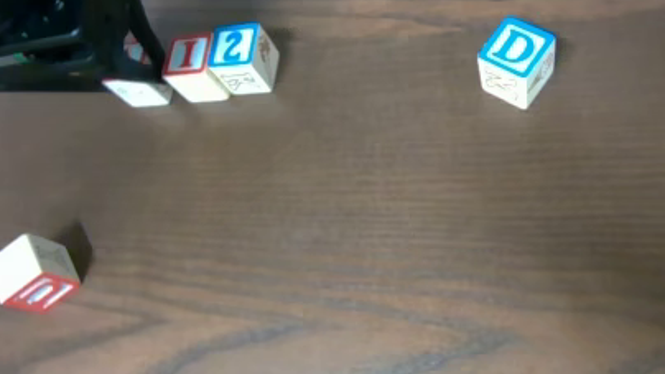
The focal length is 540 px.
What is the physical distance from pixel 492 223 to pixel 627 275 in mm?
70

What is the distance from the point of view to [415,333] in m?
0.260

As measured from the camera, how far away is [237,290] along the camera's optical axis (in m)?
0.303

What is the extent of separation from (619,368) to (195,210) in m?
0.248

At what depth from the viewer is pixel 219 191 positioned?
0.333m

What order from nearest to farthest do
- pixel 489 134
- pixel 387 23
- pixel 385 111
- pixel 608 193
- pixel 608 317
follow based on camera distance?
1. pixel 608 317
2. pixel 608 193
3. pixel 489 134
4. pixel 385 111
5. pixel 387 23

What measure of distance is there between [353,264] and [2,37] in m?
0.195

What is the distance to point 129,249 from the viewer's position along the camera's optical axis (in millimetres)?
338

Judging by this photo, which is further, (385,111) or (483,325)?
(385,111)

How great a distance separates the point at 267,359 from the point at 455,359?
3.89 inches

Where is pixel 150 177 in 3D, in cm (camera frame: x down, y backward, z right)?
(-0.5, -35.4, -11.2)

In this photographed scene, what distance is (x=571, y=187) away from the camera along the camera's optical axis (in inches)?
10.28

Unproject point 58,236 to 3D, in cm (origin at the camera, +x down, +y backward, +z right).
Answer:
(3.2, -36.0, -17.1)

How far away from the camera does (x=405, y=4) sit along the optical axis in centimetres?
34.1

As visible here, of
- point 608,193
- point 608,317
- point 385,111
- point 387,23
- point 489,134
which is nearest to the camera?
point 608,317

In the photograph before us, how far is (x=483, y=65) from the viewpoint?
27.8cm

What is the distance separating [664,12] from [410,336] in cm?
22.6

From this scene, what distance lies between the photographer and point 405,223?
284mm

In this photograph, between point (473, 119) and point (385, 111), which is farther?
point (385, 111)

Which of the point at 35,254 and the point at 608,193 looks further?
the point at 35,254

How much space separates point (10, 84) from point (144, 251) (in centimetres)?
11.0

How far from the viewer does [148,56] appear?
34.1cm

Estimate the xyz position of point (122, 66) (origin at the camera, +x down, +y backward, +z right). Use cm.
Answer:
(-6.3, -30.6, -11.0)
